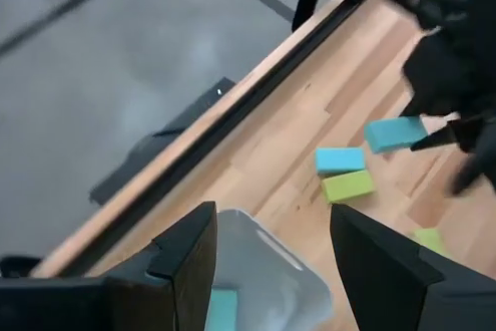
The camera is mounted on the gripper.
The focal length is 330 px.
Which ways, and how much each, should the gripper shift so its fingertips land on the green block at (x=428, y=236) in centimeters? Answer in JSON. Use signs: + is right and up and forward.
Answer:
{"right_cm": 19.9, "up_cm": -15.9, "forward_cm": 23.8}
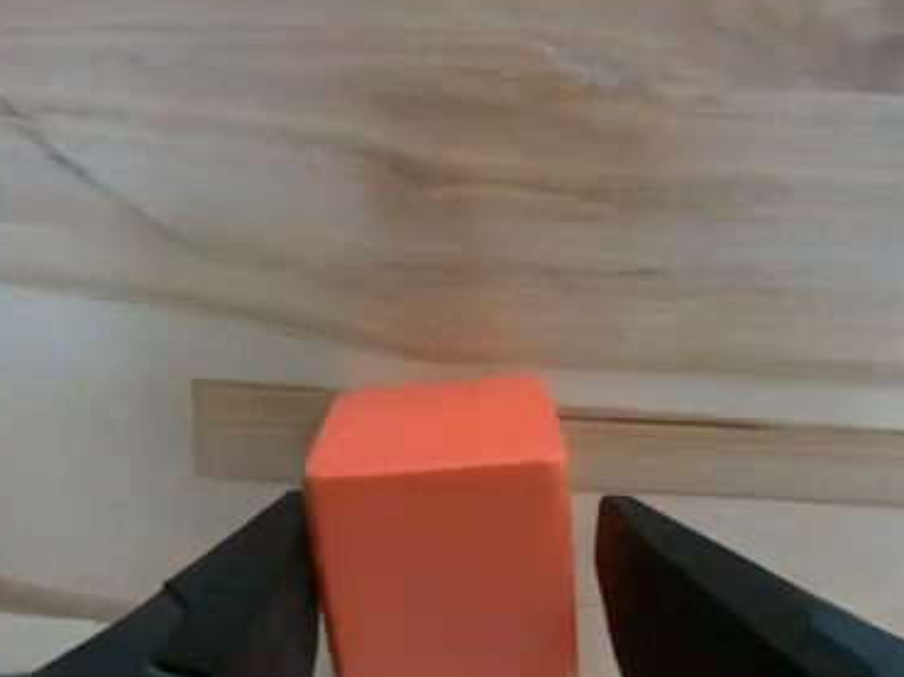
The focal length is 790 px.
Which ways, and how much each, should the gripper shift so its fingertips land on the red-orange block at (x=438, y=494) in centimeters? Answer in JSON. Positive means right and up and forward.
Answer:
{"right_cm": -0.7, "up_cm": 1.4, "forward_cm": -1.6}
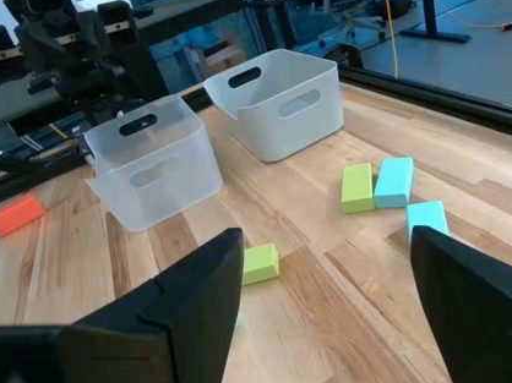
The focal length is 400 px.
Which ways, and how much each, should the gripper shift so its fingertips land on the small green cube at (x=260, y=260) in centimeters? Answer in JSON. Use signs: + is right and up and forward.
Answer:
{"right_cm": -4.0, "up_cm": -12.9, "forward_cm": 19.2}
